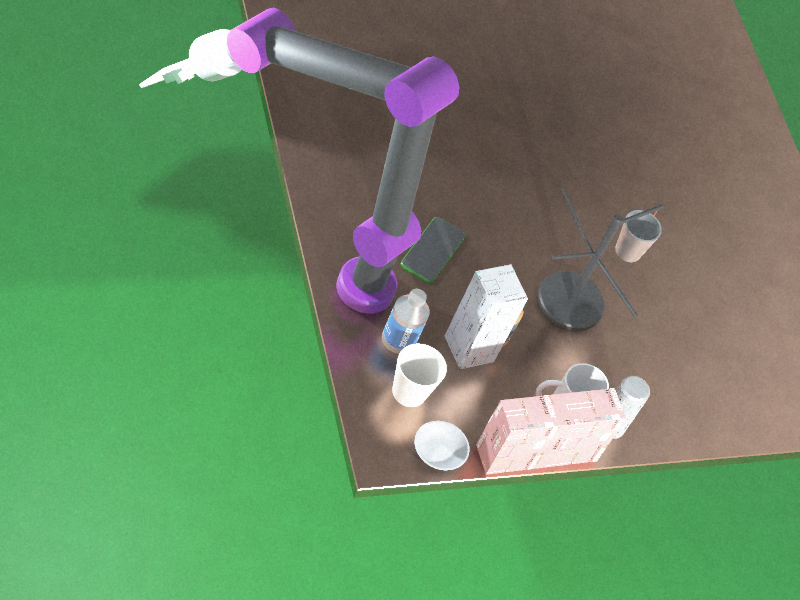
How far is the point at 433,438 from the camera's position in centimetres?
300.1

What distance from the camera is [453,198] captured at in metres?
3.323

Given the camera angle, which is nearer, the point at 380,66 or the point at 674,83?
the point at 380,66

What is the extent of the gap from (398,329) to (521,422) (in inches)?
11.50

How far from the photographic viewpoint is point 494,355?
10.191ft

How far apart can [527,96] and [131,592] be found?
1305mm

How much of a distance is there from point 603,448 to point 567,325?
0.278 metres

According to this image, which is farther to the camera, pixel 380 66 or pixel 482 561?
pixel 482 561

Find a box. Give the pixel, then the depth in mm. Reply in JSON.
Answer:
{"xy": [550, 430], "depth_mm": 2908}

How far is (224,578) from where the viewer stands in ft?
12.154

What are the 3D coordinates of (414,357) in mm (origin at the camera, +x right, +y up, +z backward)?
(25, -99, -3021)

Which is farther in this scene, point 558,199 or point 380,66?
point 558,199

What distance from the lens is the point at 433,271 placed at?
320.1cm

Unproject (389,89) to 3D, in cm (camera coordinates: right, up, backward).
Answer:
(-1.6, 32.8, -273.6)

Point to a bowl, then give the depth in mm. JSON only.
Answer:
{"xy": [442, 445], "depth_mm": 2997}

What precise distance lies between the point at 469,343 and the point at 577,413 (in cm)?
24.1

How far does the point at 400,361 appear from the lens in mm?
3000

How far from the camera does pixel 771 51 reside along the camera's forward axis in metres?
5.070

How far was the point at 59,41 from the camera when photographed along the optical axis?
4432 millimetres
